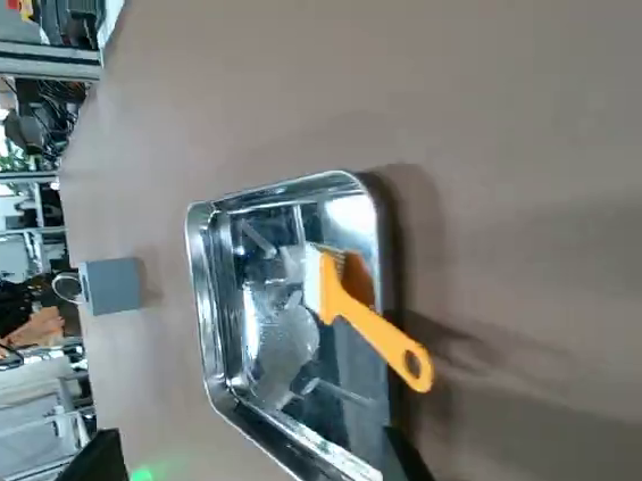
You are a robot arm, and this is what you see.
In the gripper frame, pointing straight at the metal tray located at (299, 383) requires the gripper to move down.
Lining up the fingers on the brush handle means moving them 0.057 m right and 0.021 m up.
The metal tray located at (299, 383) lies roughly 0.178 m from the fingertips.
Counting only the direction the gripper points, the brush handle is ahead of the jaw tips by 0.041 m.
